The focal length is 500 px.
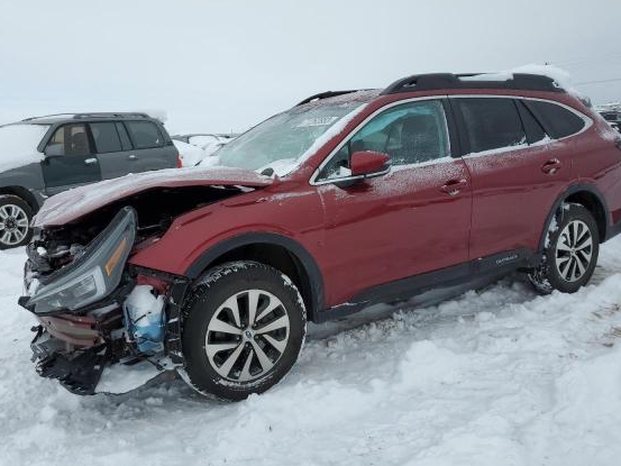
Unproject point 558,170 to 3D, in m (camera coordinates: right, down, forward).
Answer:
(1.98, -0.50, 3.94)

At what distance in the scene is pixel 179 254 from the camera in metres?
2.59

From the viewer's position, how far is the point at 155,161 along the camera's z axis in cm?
868

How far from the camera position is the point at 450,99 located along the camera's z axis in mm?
3592

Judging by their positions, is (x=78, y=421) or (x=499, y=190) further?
(x=499, y=190)

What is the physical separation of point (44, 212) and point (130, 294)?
1.09 m

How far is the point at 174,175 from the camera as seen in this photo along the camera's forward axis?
280 centimetres

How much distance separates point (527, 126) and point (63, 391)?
3.76 m

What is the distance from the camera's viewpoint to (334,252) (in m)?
3.00

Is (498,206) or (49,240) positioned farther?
(498,206)

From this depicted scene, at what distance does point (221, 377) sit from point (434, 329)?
165cm

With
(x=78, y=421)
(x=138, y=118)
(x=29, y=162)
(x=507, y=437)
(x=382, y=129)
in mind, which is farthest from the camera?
(x=138, y=118)

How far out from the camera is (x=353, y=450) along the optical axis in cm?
230

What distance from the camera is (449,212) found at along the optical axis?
11.1 feet

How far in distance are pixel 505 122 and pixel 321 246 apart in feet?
6.29

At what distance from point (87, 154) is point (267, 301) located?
20.9 ft

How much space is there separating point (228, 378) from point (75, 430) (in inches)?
32.1

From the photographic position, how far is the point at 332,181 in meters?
3.00

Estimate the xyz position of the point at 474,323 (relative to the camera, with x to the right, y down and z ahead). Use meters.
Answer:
(1.20, 0.67, 3.61)

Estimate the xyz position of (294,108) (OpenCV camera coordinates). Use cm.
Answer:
(-13, -105, 421)

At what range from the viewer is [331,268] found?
9.87ft

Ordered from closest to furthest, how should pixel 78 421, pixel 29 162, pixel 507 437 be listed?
pixel 507 437 → pixel 78 421 → pixel 29 162
